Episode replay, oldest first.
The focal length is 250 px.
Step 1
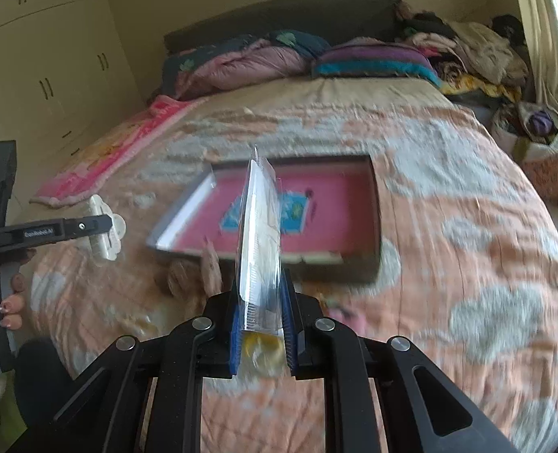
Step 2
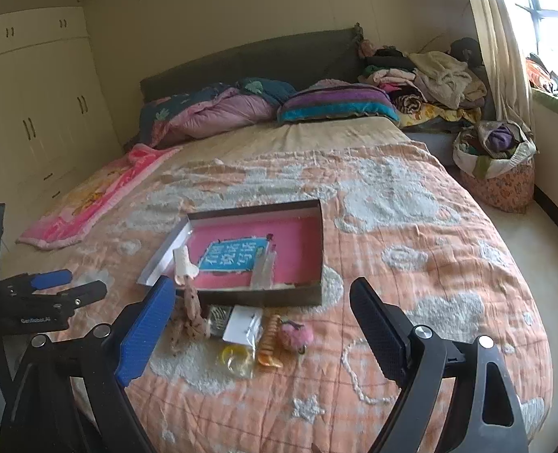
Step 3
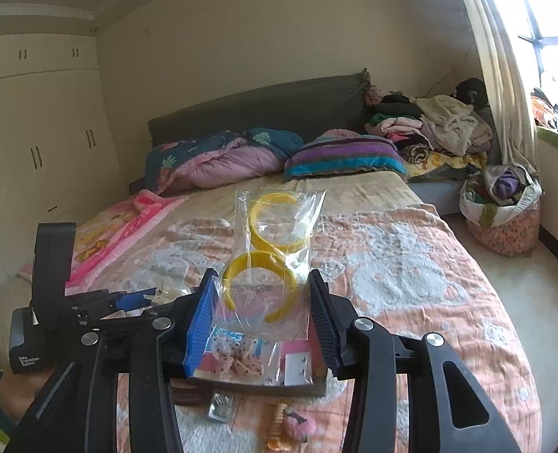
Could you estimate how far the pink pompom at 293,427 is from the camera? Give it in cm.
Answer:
~23.4 cm
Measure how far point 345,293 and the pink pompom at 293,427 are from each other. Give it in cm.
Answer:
~29.5 cm
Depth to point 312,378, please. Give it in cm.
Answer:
~31.6 cm
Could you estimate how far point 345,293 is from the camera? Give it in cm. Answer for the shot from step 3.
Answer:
~48.3 cm
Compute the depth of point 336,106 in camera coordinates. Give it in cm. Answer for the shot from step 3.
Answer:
~186.8 cm
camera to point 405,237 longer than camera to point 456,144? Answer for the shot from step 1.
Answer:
no
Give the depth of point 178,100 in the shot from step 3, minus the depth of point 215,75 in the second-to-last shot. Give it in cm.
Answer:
30.1 cm
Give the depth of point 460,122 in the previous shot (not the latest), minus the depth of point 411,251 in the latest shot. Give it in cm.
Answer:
68.5 cm
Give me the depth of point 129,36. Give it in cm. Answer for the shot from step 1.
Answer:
~181.2 cm
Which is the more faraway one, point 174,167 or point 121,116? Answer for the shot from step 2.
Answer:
point 121,116
